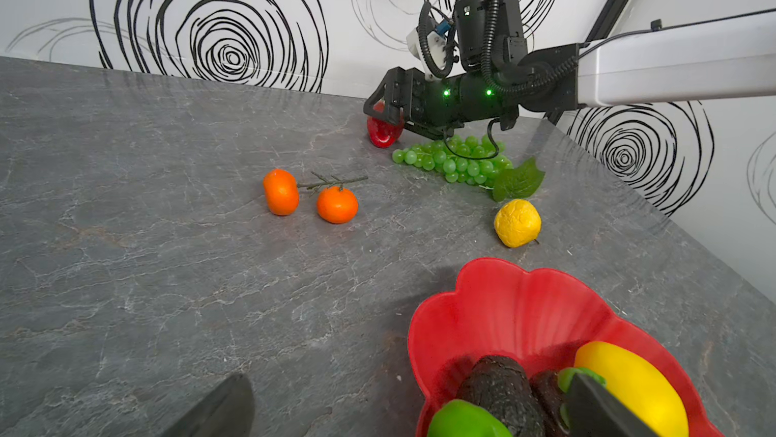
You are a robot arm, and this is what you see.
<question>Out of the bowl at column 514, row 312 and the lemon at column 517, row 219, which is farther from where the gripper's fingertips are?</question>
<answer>lemon</answer>
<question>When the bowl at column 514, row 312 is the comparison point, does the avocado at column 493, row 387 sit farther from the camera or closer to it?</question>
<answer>closer</answer>
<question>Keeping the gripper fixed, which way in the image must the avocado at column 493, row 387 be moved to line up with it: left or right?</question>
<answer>left</answer>
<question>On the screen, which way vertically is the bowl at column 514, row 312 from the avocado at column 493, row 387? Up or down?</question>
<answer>up</answer>
